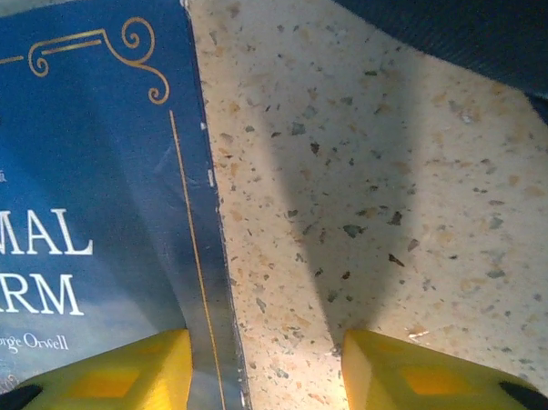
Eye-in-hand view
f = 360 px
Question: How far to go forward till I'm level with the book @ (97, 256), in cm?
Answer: Still 1.2cm.

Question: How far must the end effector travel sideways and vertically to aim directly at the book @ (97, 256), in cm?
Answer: That's 4.5cm to the left and 2.0cm up.

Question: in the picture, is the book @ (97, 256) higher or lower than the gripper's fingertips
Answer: In the picture, the book @ (97, 256) appears higher than the gripper's fingertips.

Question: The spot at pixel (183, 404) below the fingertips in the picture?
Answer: Yes.

